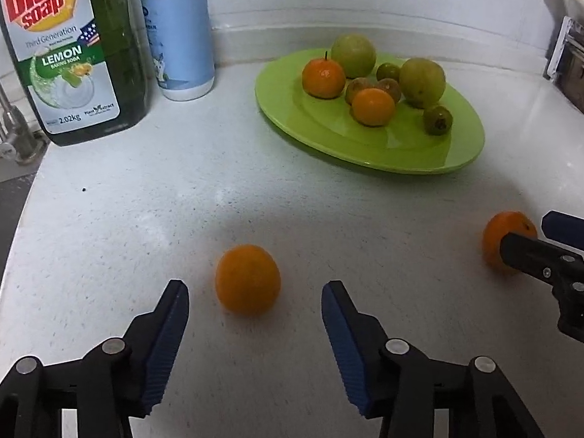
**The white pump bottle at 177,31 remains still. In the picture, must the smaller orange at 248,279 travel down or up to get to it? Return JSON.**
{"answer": "up"}

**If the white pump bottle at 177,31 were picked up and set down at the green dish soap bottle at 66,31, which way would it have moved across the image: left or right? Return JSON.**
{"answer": "left"}

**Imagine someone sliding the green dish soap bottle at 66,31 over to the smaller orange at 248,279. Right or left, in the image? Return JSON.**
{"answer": "right"}

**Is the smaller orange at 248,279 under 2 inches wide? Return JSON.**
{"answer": true}

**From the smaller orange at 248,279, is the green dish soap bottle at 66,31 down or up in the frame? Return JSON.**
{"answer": "up"}

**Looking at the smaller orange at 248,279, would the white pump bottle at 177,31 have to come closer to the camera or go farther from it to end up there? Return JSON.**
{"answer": "closer"}

